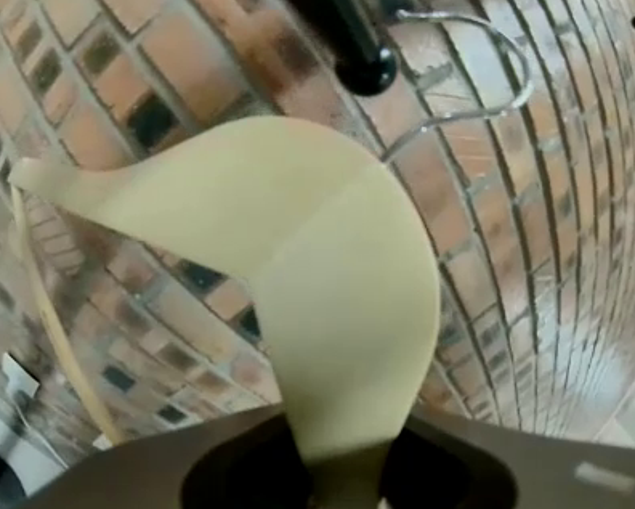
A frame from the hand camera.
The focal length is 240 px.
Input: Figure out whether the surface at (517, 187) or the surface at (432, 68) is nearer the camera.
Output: The surface at (432, 68).
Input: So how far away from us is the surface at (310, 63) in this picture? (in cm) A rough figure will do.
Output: 18 cm.
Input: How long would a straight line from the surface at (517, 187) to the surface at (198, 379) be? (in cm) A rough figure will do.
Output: 48 cm.
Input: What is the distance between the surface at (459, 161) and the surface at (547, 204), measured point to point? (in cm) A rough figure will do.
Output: 16 cm.
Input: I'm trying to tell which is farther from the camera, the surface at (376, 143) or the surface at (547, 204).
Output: The surface at (547, 204).
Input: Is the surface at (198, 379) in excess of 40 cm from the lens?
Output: No.
